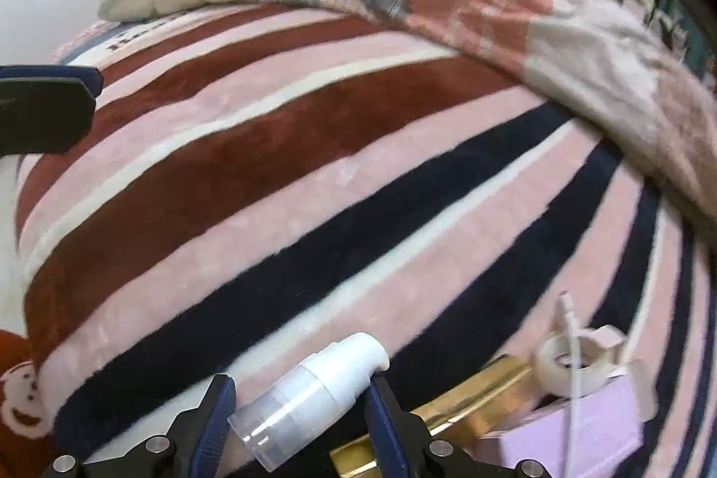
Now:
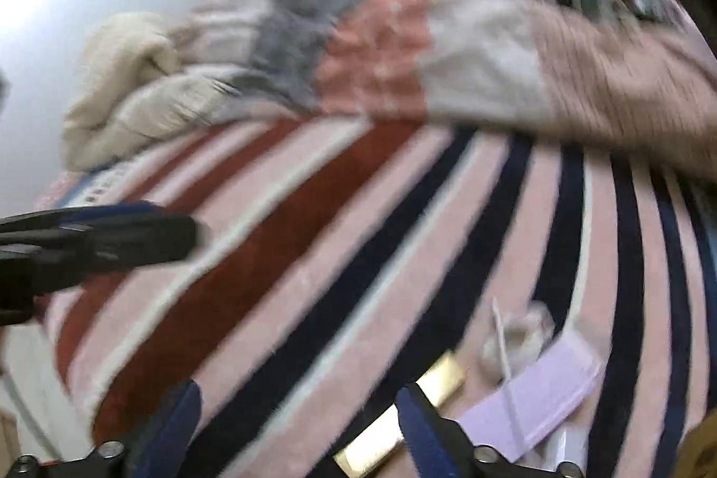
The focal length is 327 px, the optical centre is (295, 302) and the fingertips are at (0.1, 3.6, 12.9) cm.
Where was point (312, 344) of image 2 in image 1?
[336, 261]
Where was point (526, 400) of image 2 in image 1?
[583, 436]
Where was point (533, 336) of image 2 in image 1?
[603, 356]
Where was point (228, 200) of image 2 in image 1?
[270, 67]
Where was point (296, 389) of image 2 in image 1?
[297, 320]
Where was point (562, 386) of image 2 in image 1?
[616, 433]
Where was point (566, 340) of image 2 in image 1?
[623, 378]
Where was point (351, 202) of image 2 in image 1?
[423, 116]
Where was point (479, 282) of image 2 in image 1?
[551, 267]
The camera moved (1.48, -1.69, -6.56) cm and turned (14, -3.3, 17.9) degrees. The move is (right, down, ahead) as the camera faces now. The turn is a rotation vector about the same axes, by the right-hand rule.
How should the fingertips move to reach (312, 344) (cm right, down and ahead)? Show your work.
Match in image 1: (336, 261)
Lens distortion: small
Corrected for the turn = (336, 261) rotated by (-14, 3.3, -17.9) degrees = (353, 326)
Disparity in x = 353 - 312 = 41 px
Pixels from centre = 353 - 295 = 58 px
Depth = (focal length * move right - pixels from centre * move ahead) / disparity = (327 * 1.48 - 58 * (-6.56)) / 41 = (483.96 - (-380.48)) / 41 = 864.44 / 41 = 21.1 cm
Right of the camera = (x - centre x) * depth / focal length = (312 - 295) * 21.1 / 327 = 1.1 cm
Down from the camera = (y - centre y) * depth / focal length = (344 - 302) * 21.1 / 327 = 2.7 cm
Offset = (right, down, depth) - fingertips = (1.1, 2.7, 21.1) - (0.1, 3.6, 12.9) = (1.0, -0.9, 8.2) cm
Between the fingers? no
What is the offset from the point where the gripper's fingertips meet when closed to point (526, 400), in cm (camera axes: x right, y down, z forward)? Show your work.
Match in image 1: (583, 436)
Lens distortion: too large to triangulate
Estimated depth ≈ 13.1 cm
Right of the camera ≈ 11.8 cm
Down from the camera ≈ 5.0 cm
Offset = (right, down, depth) - fingertips = (11.8, 5.0, 13.1) - (0.1, 3.6, 12.9) = (11.7, 1.4, 0.2) cm
Between the fingers? no
